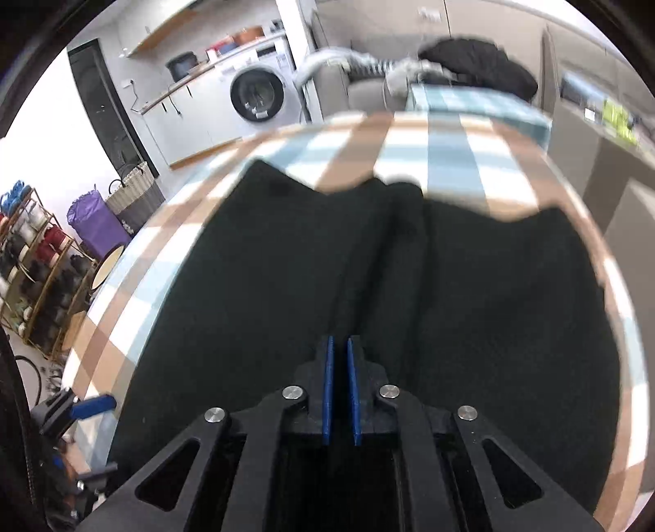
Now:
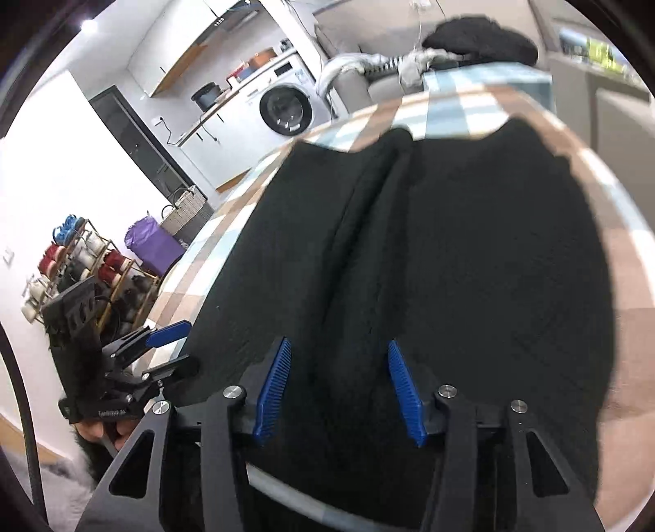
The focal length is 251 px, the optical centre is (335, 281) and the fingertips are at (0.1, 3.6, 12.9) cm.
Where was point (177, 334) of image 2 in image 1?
[99, 407]
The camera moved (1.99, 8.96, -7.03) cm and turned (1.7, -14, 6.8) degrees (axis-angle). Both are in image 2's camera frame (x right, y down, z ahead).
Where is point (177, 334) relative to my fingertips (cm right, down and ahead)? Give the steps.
Match in image 1: (99, 407)
Lens distortion: too large to triangulate
Estimated depth ≈ 22.6 cm
Right of the camera ≈ -17.0 cm
Down from the camera ≈ 5.7 cm
Offset = (right, down, depth) - fingertips = (-17.0, 5.7, 22.6) - (0.1, 3.6, 12.9) = (-17.1, 2.1, 9.7) cm
Would closing now pinch that exact spot? no
